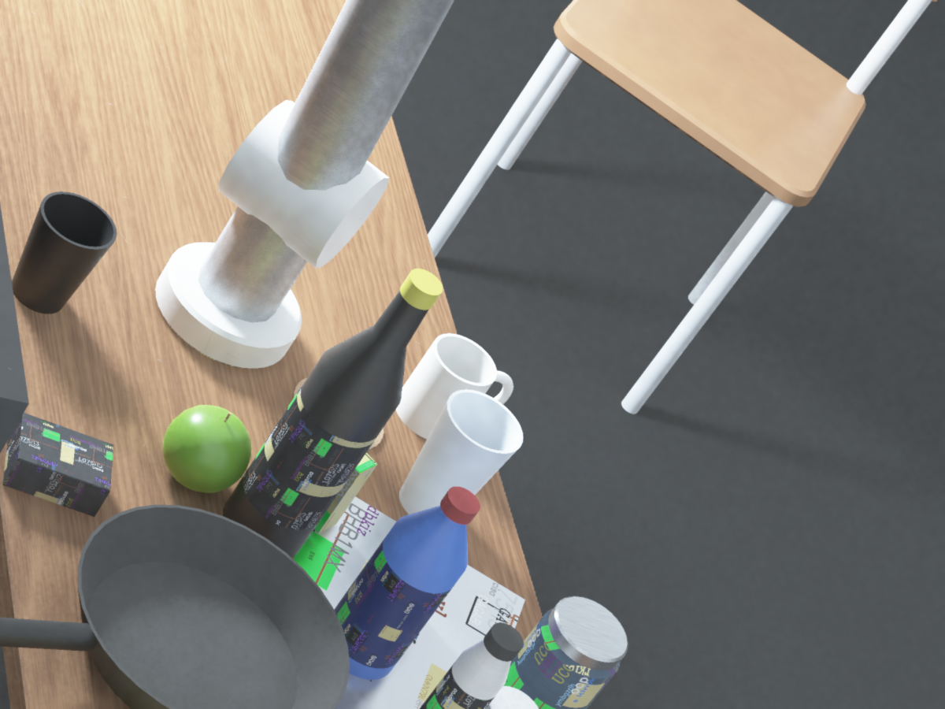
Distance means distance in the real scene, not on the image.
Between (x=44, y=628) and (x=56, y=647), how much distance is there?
0.071 ft

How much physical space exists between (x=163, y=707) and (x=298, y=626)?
207 mm

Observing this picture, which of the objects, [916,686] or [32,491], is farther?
[916,686]

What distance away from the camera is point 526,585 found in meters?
2.543

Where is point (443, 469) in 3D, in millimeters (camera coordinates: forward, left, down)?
(2489, 26, 103)

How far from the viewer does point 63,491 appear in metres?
2.297

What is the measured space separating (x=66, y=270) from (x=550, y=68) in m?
1.621

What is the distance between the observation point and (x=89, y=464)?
90.95 inches

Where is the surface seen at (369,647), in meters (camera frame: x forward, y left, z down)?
(2.318, 0.085, 0.243)

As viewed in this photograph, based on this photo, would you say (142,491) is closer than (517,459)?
Yes

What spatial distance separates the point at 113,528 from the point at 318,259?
1.154 feet

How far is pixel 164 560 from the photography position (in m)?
2.315

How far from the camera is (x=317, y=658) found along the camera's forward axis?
7.530 feet

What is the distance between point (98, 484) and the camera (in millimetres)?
2298

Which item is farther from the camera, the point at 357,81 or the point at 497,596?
the point at 497,596

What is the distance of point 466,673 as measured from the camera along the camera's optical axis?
89.01 inches

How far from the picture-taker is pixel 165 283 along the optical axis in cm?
255.7

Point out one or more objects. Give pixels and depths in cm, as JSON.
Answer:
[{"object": "box", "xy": [58, 465], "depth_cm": 229.0}, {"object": "cup", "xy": [461, 450], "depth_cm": 246.9}]
